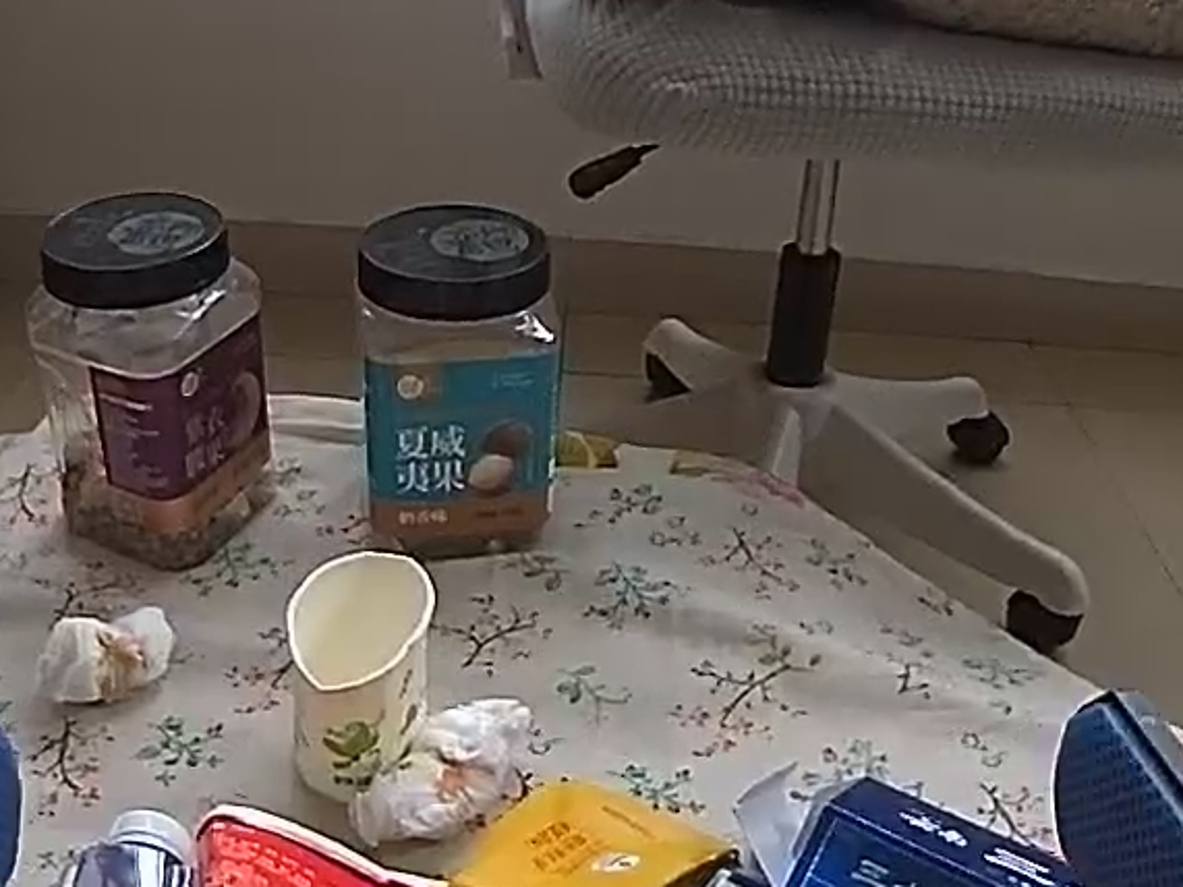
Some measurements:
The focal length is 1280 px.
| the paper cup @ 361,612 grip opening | 4.8 cm |
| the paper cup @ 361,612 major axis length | 9.5 cm |
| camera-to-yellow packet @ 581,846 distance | 44.0 cm |
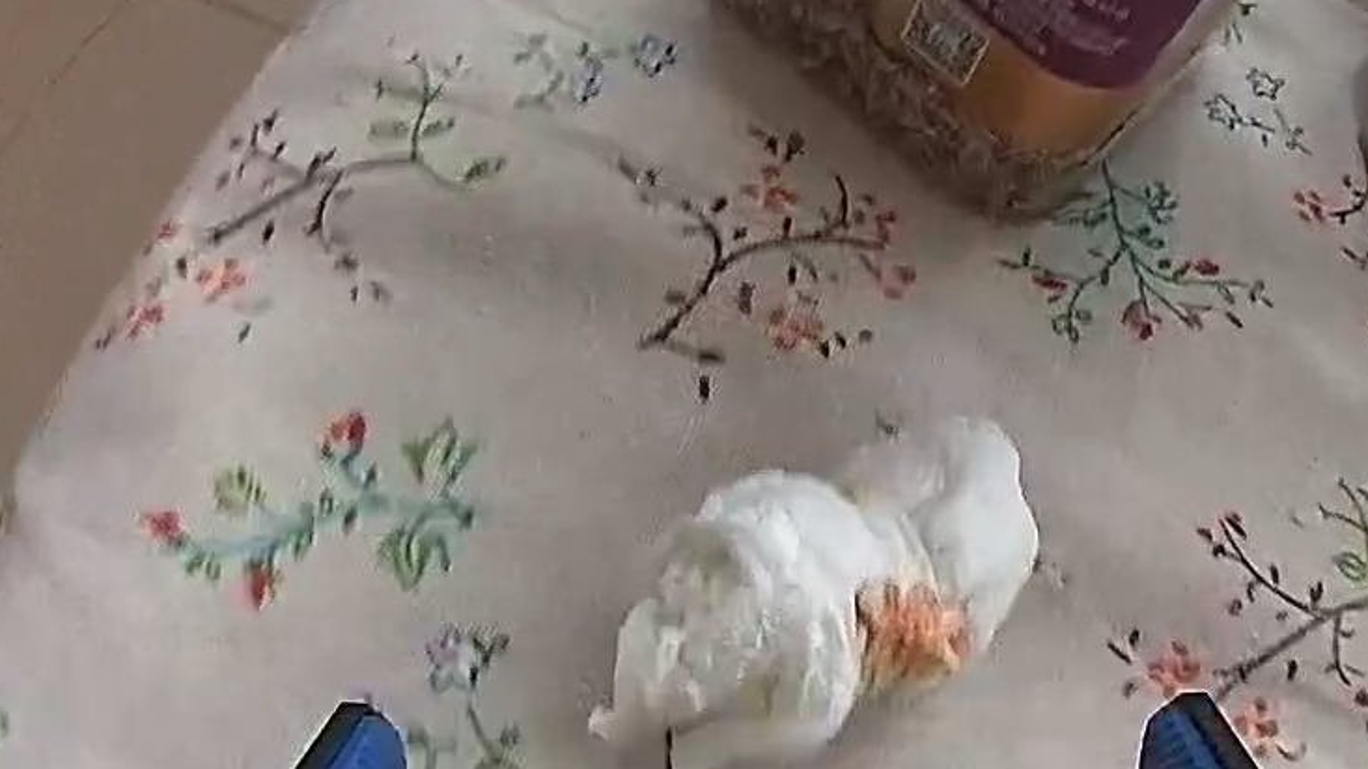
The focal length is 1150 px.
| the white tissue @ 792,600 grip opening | 3.5 cm |
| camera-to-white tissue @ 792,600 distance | 14.0 cm |
